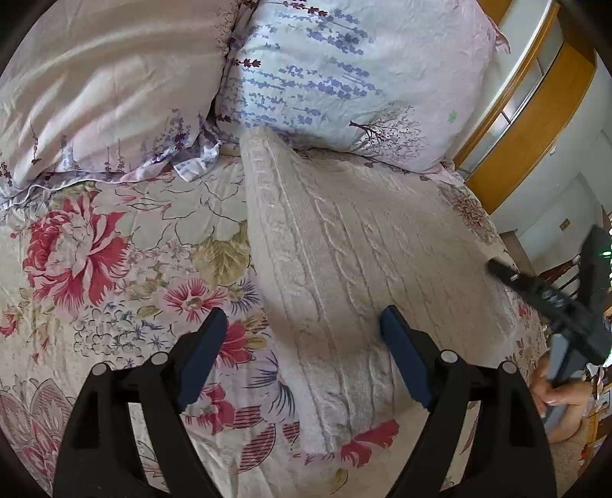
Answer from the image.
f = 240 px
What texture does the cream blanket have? It has a cable-knit texture with braided ridges.
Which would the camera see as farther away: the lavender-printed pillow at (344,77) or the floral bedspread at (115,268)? lavender-printed pillow
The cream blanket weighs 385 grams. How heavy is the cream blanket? 385 grams
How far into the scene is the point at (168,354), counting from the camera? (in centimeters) 7.0
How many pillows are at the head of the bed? Two
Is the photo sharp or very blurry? Mostly sharp
